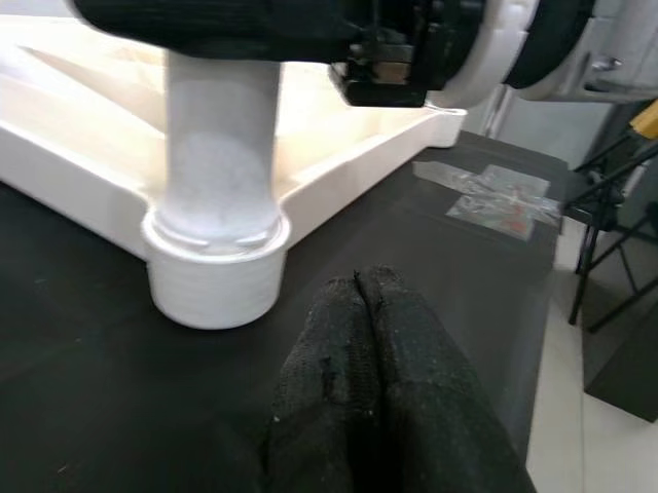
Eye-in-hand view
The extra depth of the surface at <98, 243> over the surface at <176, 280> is 4.9 centimeters.
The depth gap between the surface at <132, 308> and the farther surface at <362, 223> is 9.8 centimeters.
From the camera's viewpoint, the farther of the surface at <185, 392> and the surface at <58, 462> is the surface at <185, 392>.
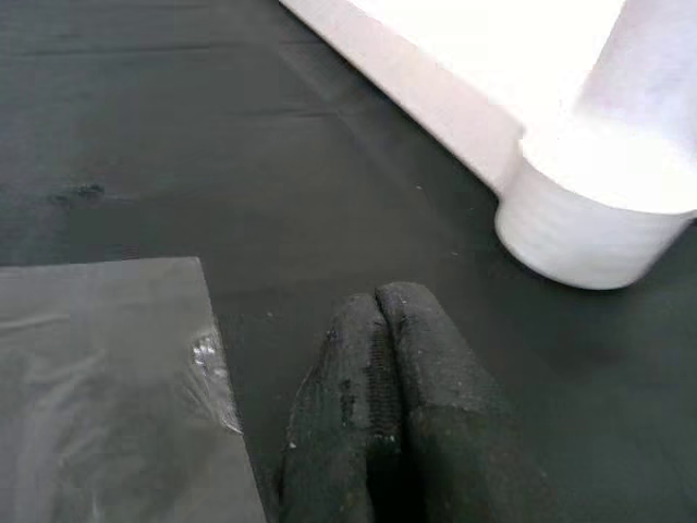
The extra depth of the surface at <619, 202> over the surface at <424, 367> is 9.4 centimeters.
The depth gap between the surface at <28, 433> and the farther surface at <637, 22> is 3.7 centimeters.
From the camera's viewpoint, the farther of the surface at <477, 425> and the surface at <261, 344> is the surface at <261, 344>.
